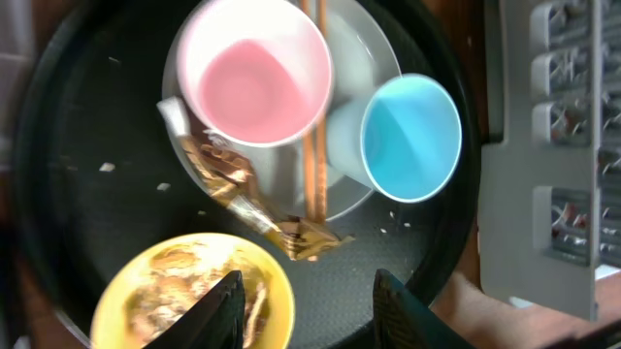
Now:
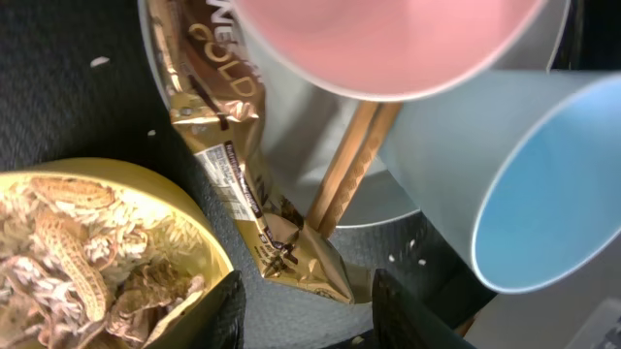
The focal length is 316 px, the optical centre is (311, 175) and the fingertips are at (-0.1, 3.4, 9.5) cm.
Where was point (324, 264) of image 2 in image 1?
[318, 232]
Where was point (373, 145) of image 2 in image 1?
[321, 162]
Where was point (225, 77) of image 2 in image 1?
[226, 162]
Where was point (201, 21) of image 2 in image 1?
[204, 143]
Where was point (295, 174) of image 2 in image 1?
[291, 200]
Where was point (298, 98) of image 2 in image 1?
[271, 158]
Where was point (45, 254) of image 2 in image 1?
[170, 303]
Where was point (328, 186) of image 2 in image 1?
[308, 196]
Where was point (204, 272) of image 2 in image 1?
[263, 286]
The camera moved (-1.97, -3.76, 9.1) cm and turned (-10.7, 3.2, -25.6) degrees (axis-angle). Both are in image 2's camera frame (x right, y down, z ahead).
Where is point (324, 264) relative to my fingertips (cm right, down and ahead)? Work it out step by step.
In image 1: (318, 232)
Lens distortion: small
Without the rotation = (318, 232) rotated by (10.7, -3.2, 25.6) degrees = (289, 168)
Disparity in y = 168 - 264 = -96 px
Pixels from centre = 168 - 175 = -7 px
Depth = (focal length * move down - pixels from centre * move ahead) / disparity = (316 * (-3.76) - (-7) * 9.1) / (-96) = (-1188.16 - (-63.7)) / (-96) = -1124.46 / (-96) = 11.7 cm
Right of the camera = (x - centre x) * depth / focal length = (324 - 311) * 11.7 / 316 = 0.5 cm
Down from the camera = (y - centre y) * depth / focal length = (264 - 175) * 11.7 / 316 = 3.3 cm
Offset = (right, down, depth) - fingertips = (0.5, 3.3, 11.7) - (-0.1, 3.4, 9.5) = (0.6, -0.1, 2.2) cm
If I closed now, would that point be between the fingertips? no
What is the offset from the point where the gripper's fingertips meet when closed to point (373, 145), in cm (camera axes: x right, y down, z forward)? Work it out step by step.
In image 1: (321, 162)
Lens distortion: small
Without the rotation = (321, 162) rotated by (10.7, -3.2, 25.6) degrees = (322, 106)
Disparity in x = 322 - 373 = -51 px
Pixels from centre = 322 - 311 = 11 px
Depth = (focal length * move right - pixels from centre * move ahead) / disparity = (316 * (-1.97) - 11 * 9.1) / (-51) = (-622.52 - 100.1) / (-51) = -722.62 / (-51) = 14.2 cm
Right of the camera = (x - centre x) * depth / focal length = (373 - 311) * 14.2 / 316 = 2.8 cm
Down from the camera = (y - centre y) * depth / focal length = (145 - 175) * 14.2 / 316 = -1.3 cm
Offset = (right, down, depth) - fingertips = (2.8, -1.3, 14.2) - (-0.1, 3.4, 9.5) = (2.9, -4.7, 4.7) cm
If I closed now, would that point be between the fingertips? no
